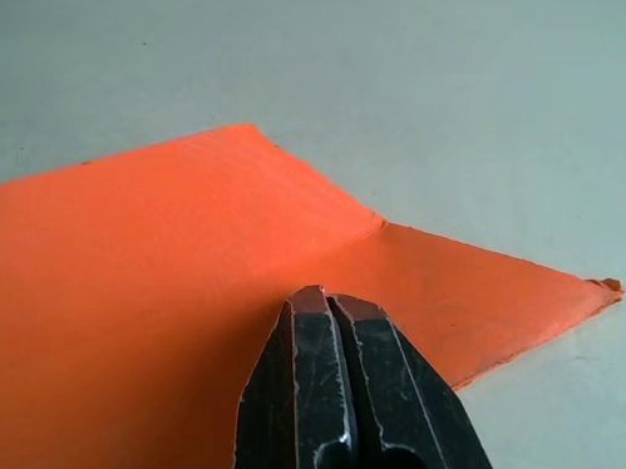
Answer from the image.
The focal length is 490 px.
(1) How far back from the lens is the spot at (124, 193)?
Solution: 121 millimetres.
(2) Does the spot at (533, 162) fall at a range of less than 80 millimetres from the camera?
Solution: No.
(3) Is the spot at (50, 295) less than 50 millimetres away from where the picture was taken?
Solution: No.
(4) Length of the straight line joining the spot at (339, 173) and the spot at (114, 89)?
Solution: 75 millimetres.
